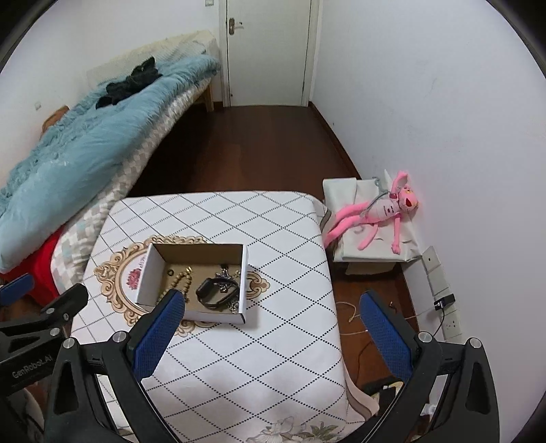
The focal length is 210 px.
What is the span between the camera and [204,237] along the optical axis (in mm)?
438

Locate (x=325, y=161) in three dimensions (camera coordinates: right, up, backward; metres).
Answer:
(0.381, 0.492, -1.392)

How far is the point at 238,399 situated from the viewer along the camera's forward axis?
0.827 feet

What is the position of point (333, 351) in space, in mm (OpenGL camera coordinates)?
(106, -204, -304)

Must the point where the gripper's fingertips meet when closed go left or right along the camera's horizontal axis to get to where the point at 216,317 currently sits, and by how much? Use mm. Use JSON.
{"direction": "left", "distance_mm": 86}

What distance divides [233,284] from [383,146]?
0.942 m

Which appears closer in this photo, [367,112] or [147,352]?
[147,352]

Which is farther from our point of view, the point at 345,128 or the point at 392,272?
the point at 345,128

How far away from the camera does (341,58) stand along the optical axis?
41.96 inches

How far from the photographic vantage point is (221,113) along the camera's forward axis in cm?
186.4

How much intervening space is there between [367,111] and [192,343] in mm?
1267

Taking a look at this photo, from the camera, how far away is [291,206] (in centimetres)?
49.7

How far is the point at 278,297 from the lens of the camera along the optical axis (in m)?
0.366

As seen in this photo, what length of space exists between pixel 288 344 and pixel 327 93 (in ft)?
6.127

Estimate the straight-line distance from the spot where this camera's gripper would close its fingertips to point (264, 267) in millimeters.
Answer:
274

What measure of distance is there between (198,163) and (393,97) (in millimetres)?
1237

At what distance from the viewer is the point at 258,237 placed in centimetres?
44.3

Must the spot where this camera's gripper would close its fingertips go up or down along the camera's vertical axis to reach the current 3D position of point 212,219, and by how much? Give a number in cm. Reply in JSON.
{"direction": "up", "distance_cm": 6.3}

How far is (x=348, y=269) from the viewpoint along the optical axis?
769 mm

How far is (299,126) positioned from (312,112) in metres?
0.448

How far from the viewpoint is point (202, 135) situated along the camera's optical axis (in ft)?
5.137

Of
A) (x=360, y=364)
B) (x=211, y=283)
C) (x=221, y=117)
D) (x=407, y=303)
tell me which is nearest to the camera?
(x=211, y=283)

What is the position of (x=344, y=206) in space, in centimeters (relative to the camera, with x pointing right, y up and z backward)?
(30.3, 10.4, -84.0)

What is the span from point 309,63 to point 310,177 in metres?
1.421

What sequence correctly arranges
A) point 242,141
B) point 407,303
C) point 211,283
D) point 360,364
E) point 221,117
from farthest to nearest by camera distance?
point 221,117 → point 242,141 → point 407,303 → point 360,364 → point 211,283

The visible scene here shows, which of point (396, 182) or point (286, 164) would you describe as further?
point (286, 164)

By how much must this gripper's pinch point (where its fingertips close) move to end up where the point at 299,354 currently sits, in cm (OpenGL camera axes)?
(4.5, -16.7, -17.5)
